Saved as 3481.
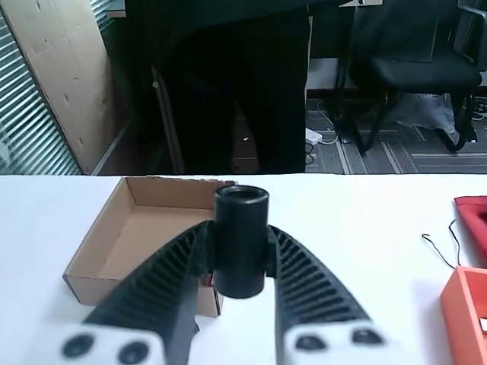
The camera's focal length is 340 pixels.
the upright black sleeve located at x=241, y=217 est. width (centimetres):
2
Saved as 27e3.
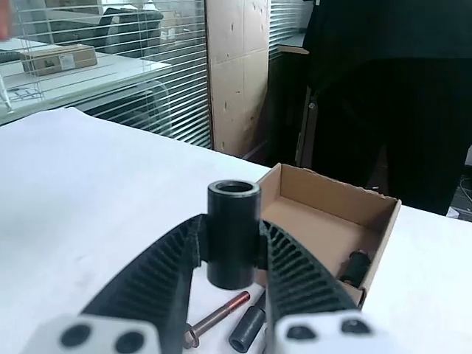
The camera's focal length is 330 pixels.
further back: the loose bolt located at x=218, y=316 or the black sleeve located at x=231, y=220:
loose bolt
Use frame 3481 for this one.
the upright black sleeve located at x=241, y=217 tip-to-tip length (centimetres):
4
